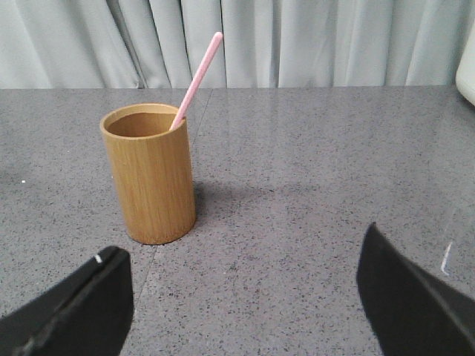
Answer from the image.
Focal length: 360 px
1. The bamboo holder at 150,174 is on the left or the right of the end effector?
I'd say left.
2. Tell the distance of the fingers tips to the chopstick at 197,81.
24.9 cm from the fingertips.
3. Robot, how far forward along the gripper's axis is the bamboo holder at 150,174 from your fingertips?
Estimated 22.4 cm.
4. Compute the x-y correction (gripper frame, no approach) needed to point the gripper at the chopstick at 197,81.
You'd move 4.0 cm left and 2.9 cm up.
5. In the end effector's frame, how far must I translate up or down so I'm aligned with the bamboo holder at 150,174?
You'd move 5.5 cm down.
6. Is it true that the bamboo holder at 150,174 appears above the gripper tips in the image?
Yes.
